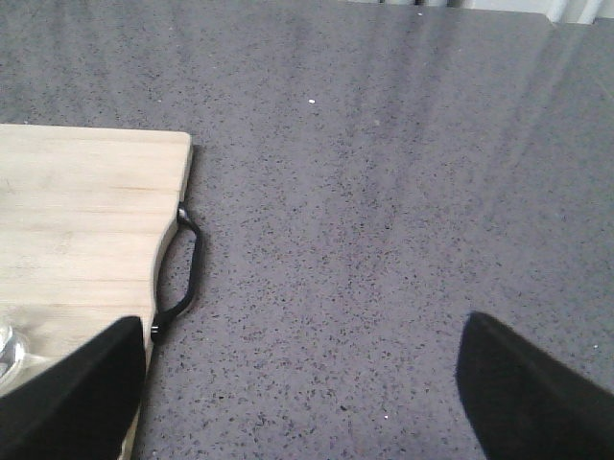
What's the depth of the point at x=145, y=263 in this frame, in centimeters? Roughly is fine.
32 cm
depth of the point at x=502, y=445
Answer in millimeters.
97 mm
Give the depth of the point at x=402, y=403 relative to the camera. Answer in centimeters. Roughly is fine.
28 cm
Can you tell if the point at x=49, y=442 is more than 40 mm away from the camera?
yes
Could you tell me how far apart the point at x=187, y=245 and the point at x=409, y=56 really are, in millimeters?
373 mm
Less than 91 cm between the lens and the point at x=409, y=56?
yes
